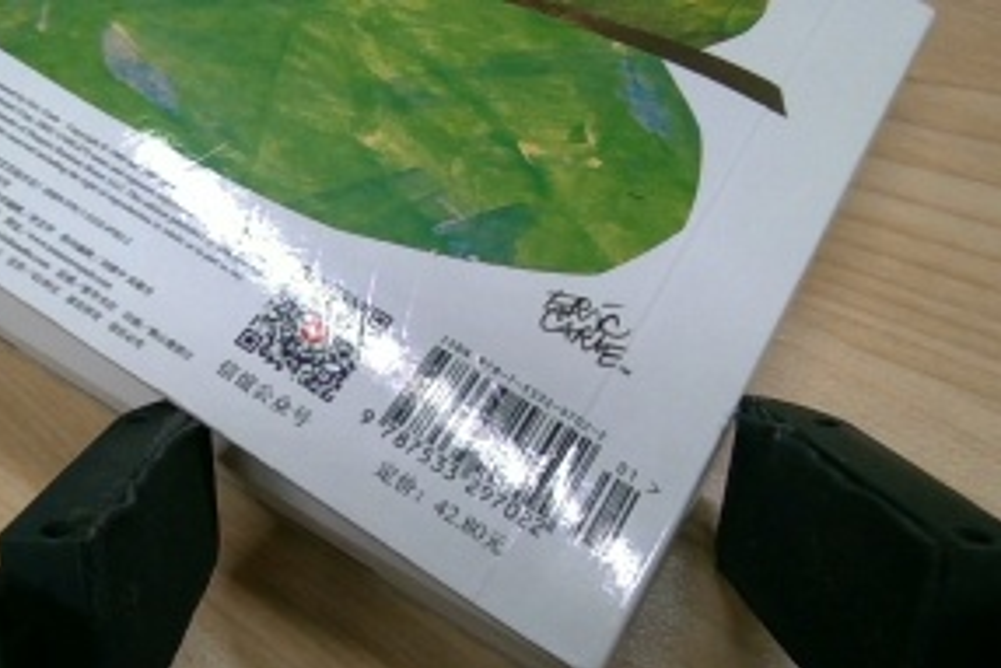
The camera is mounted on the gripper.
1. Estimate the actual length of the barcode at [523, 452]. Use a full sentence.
The longest side of the barcode at [523, 452] is approximately 0.03 meters.
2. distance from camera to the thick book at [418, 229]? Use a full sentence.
In this image, the depth of the thick book at [418, 229] is roughly 0.10 meters.
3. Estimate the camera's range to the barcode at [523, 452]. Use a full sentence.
The camera depth at the barcode at [523, 452] is 0.09 meters.
